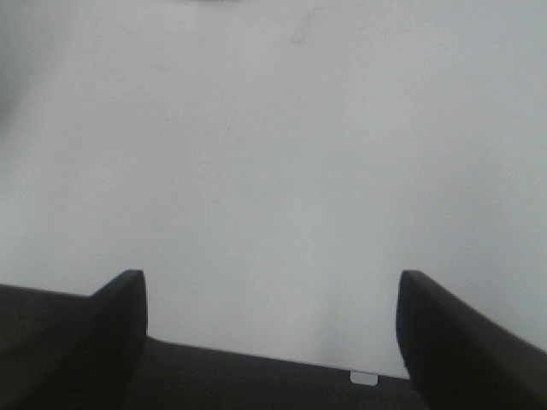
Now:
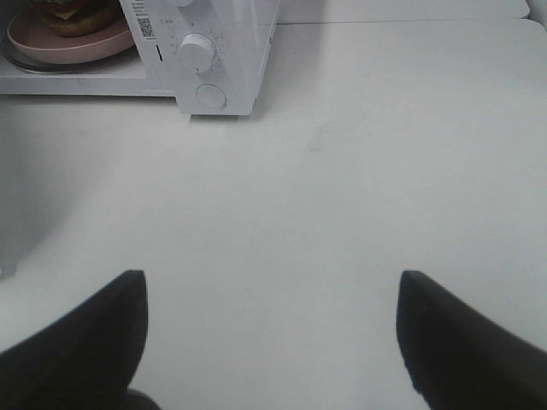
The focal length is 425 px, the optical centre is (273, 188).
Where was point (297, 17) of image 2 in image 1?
out of view
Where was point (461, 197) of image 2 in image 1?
[452, 109]
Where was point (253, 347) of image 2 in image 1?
[224, 260]
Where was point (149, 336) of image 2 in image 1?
[115, 245]
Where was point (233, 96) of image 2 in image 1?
out of view
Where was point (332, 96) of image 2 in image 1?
out of view
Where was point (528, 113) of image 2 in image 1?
[539, 11]
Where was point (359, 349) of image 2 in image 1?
[330, 266]
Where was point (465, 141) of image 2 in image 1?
[466, 41]
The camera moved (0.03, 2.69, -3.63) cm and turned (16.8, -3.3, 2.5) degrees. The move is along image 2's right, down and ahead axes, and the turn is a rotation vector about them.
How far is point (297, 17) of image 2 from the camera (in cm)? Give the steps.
In image 1: out of view, so can't triangulate
Depth ~ 70.4 cm
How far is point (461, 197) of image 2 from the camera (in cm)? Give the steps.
In image 1: (452, 109)
Lens distortion: small
With the camera's turn undone = (452, 109) rotated by (-16.8, 3.3, -2.5) degrees = (478, 226)
Shift in y = 226 - 197 = 29 px
Pixels from centre = 226 - 188 = 38 px
Depth = (focal length * move down - pixels from centre * move ahead) / shift = (425 * 2.69 - 38 * (-3.63)) / 29 = (1143.25 - (-137.94)) / 29 = 1281.19 / 29 = 44.2 cm
